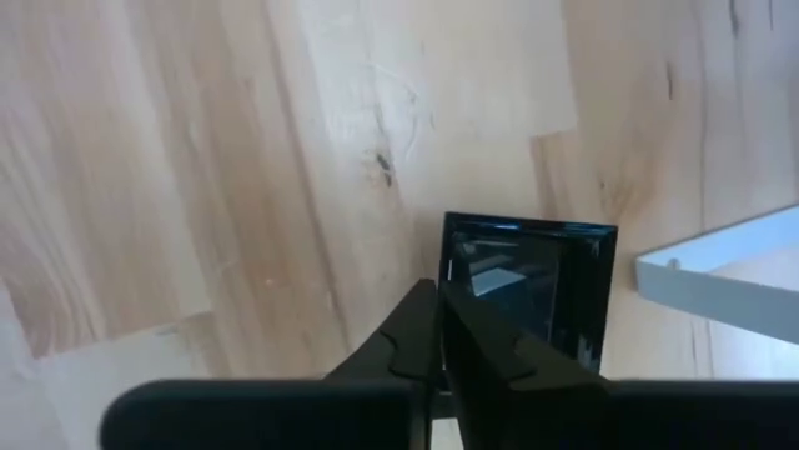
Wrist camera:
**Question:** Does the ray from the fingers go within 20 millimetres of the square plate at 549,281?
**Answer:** No

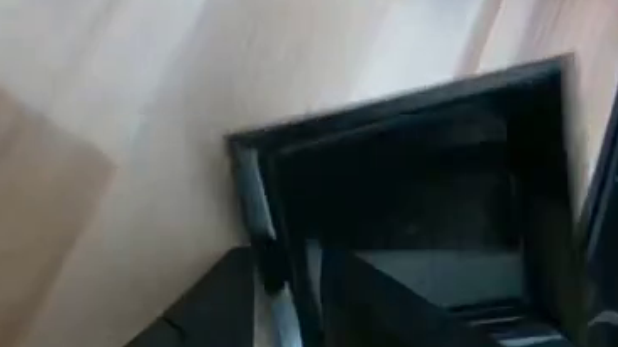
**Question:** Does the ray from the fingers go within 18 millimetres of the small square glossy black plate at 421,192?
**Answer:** No

